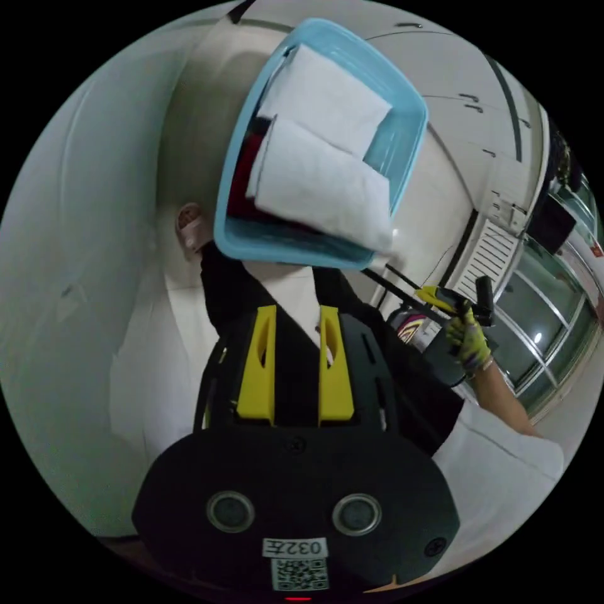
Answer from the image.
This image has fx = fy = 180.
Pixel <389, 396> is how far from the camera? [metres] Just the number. 0.067
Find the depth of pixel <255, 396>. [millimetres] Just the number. 67
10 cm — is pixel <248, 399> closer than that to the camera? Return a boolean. True
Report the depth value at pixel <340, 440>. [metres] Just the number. 0.047
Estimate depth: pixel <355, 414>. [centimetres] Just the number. 6.1
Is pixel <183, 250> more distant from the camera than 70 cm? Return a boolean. False
